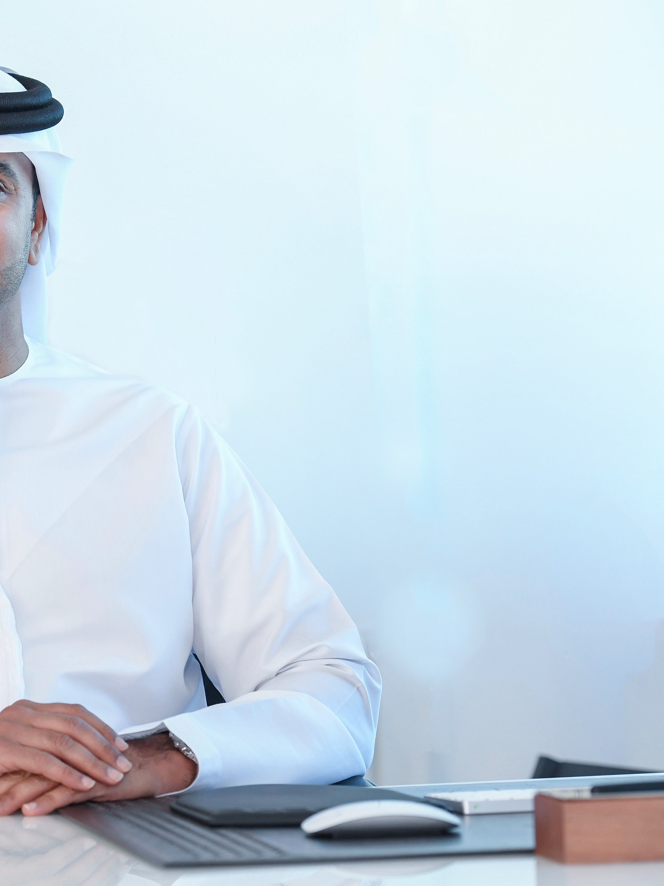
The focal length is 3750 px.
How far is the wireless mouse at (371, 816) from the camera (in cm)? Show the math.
Opposite edges: (300, 823), (460, 818)
Real size ≈ 11.3 cm
Apparent size = √((460 - 300)² + (823 - 818)²) = 160 px
Depth = focal length · real size / apparent size = 3750 · 11.3 / 160 = 264.8 cm
